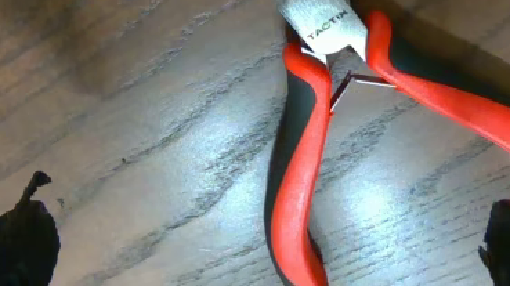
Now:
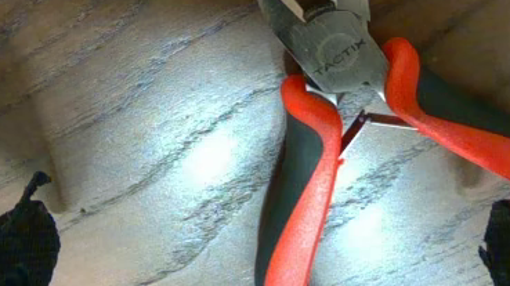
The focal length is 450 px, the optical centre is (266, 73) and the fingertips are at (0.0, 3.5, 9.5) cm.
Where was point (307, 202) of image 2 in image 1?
[304, 149]
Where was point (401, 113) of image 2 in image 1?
[378, 70]
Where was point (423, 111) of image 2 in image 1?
[395, 68]
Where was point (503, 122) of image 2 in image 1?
[470, 83]
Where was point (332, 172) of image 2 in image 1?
[324, 121]
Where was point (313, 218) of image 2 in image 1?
[309, 165]
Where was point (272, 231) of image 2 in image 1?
[277, 176]
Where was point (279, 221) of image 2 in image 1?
[281, 170]
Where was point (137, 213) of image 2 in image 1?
[167, 163]
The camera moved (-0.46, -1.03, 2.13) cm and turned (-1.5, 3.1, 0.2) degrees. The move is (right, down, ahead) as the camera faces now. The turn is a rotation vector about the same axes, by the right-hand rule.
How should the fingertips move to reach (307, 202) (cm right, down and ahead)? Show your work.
Same point in image 1: (304, 149)
Lens distortion: small
With the camera's turn undone = (304, 149) rotated by (1.5, -3.1, -0.2) degrees = (280, 137)
Disparity in y = 137 − 202 = -65 px
Pixels from centre = 137 − 73 = 64 px
Depth = (focal length × move down − pixels from centre × move ahead) ÷ disparity = (450 × (-1.03) − 64 × 2.13) ÷ (-65) = (-463.5 − 136.32) ÷ (-65) = -599.82 ÷ (-65) = 9.2 cm
Right of the camera = (x − centre x) × depth ÷ focal length = (307 − 266) × 9.2 ÷ 450 = 0.8 cm
Down from the camera = (y − centre y) × depth ÷ focal length = (202 − 73) × 9.2 ÷ 450 = 2.6 cm
From the fingertips = (right, down, depth) − fingertips = (0.8, 2.6, 9.2) − (0.0, 3.5, 9.5) = (0.8, -0.9, -0.3) cm
Would the fingertips close on that exact spot? yes
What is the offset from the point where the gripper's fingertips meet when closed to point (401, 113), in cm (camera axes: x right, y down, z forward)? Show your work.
Same point in image 1: (378, 70)
Lens distortion: small
With the camera's turn undone = (378, 70) rotated by (1.5, -3.1, -0.2) degrees = (352, 58)
Disparity in y = 58 − 113 = -55 px
Pixels from centre = 58 − 73 = -15 px
Depth = (focal length × move down − pixels from centre × move ahead) ÷ disparity = (450 × (-1.03) − (-15) × 2.13) ÷ (-55) = (-463.5 − (-31.95)) ÷ (-55) = -431.55 ÷ (-55) = 7.8 cm
Right of the camera = (x − centre x) × depth ÷ focal length = (401 − 266) × 7.8 ÷ 450 = 2.3 cm
Down from the camera = (y − centre y) × depth ÷ focal length = (113 − 73) × 7.8 ÷ 450 = 0.7 cm
From the fingertips = (right, down, depth) − fingertips = (2.3, 0.7, 7.8) − (0.0, 3.5, 9.5) = (2.3, -2.8, -1.7) cm
Would the fingertips close on that exact spot? no
